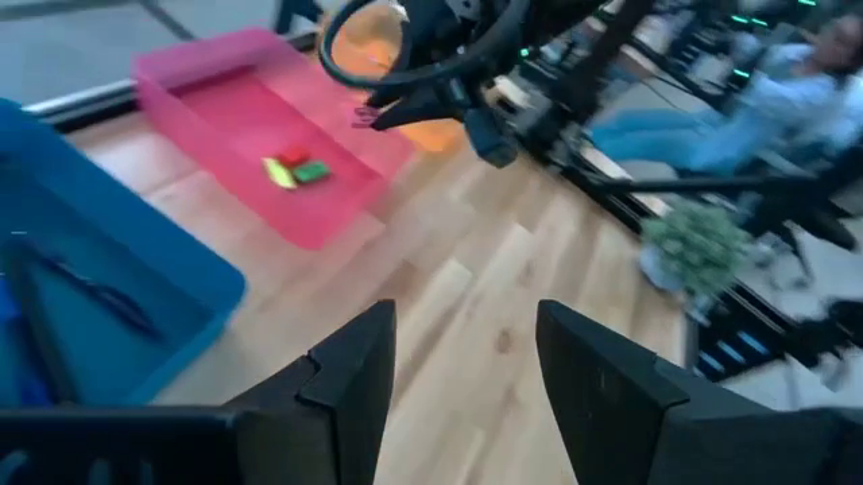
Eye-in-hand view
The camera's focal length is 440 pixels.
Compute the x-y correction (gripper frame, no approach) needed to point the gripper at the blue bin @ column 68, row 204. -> Left by 33.2 centimetres and down by 3.9 centimetres
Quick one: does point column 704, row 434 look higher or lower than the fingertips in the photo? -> Lower
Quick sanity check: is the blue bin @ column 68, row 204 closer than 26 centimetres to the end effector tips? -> No
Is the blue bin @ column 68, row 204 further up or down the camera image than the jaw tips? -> Up
